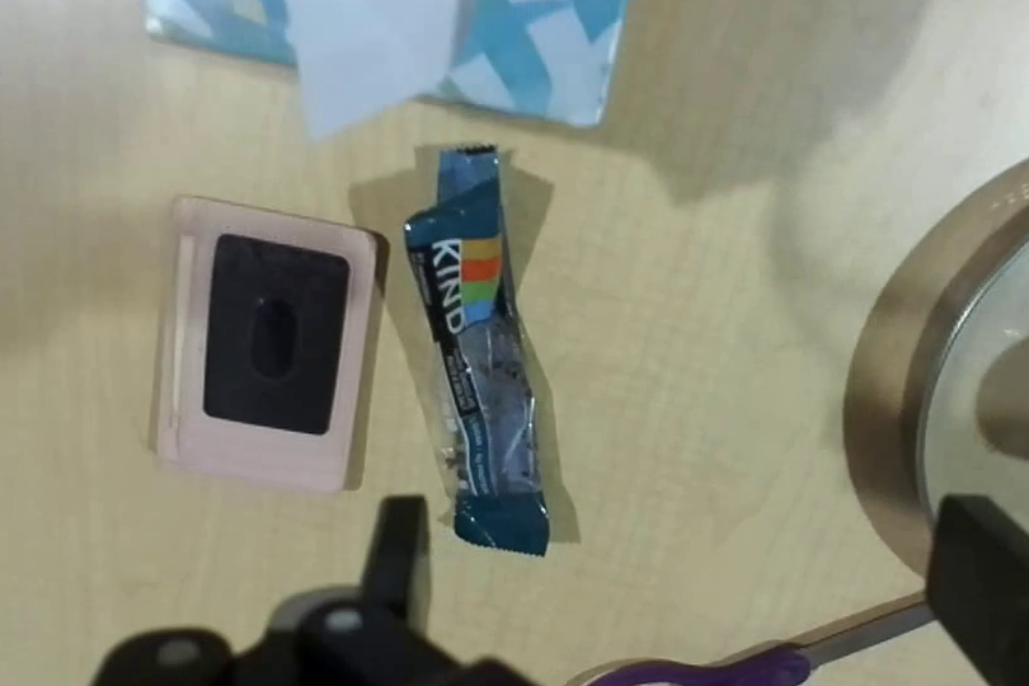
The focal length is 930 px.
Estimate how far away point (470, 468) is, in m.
0.389
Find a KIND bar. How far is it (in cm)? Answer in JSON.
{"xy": [457, 231], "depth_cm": 33.4}
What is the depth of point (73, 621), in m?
0.441
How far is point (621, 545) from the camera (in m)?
0.414
